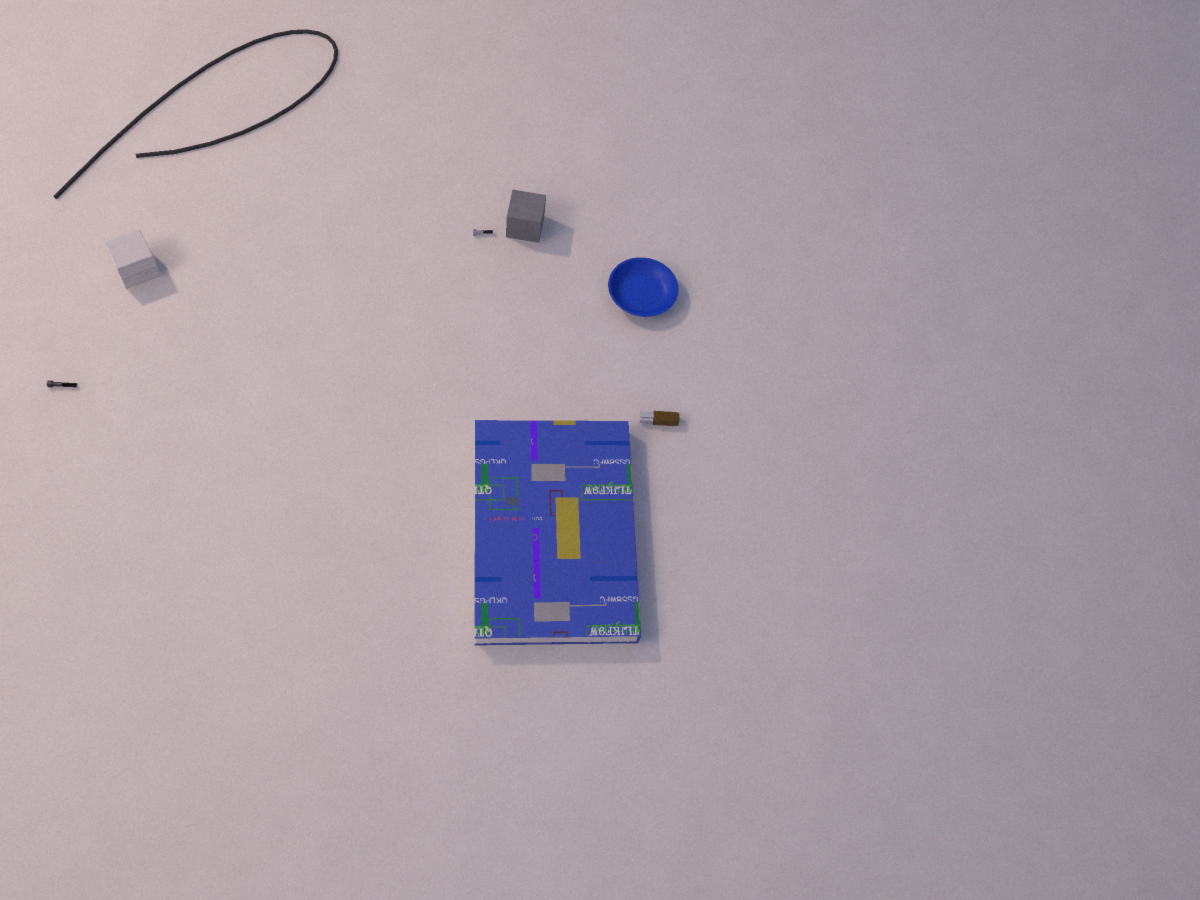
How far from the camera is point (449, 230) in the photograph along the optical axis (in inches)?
58.27

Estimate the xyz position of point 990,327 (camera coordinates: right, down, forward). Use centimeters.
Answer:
(47.6, -14.9, 149.0)

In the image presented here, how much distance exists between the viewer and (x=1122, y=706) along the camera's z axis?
1.290 m

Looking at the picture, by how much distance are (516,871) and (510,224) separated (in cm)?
73.3

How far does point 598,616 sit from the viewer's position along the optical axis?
49.41 inches

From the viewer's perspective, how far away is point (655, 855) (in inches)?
46.42

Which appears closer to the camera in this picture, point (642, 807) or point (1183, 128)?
point (642, 807)

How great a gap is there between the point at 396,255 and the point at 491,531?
0.383 metres

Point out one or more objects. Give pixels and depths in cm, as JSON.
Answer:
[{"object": "bowl", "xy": [643, 287], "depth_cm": 146.4}]

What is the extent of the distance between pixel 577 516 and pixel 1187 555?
69.1cm

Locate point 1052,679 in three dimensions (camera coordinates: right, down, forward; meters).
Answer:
(0.479, 0.243, 1.296)

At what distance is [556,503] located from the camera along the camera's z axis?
1.307 m

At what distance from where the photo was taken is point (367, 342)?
4.596ft

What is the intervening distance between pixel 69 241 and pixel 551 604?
71.5 centimetres

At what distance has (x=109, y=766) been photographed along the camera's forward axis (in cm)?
116.9

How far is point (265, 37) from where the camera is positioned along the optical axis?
1581mm

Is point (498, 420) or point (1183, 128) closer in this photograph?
point (498, 420)
